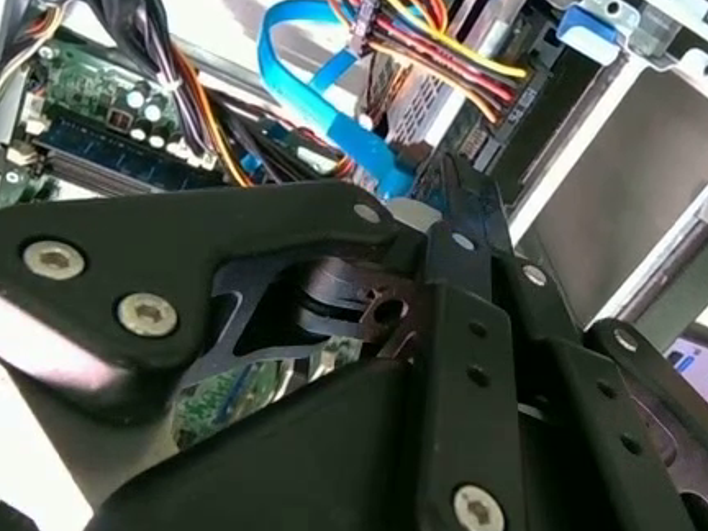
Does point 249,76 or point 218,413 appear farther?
point 218,413

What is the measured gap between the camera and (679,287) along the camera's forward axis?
0.648ft

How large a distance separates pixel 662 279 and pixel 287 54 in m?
0.21

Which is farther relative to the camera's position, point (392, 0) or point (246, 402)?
point (246, 402)

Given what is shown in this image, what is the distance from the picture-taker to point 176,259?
8.6cm

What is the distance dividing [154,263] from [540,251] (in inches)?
9.93

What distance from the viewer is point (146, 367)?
7.1cm

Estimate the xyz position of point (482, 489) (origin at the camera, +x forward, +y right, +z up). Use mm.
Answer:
(69, 14, -24)

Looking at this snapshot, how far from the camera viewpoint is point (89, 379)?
0.236 ft

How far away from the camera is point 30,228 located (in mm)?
80

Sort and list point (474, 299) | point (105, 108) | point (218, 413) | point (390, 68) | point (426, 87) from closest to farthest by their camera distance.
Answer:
point (474, 299) < point (426, 87) < point (390, 68) < point (105, 108) < point (218, 413)

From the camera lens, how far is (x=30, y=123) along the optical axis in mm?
309

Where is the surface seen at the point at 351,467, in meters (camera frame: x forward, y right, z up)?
(0.075, 0.000, -0.023)

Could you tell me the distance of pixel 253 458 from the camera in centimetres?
7.1

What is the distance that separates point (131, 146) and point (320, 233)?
252mm

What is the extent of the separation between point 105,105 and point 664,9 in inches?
10.35

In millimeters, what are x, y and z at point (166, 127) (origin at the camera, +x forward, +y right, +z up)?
(332, -93, 70)

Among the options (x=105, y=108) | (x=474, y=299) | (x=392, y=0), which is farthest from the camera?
(x=105, y=108)

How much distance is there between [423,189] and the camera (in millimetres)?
164

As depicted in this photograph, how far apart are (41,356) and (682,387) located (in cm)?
10.1

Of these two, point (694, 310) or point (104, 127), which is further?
point (104, 127)

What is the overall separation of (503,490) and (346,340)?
63 millimetres

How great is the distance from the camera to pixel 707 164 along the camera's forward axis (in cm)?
21.0
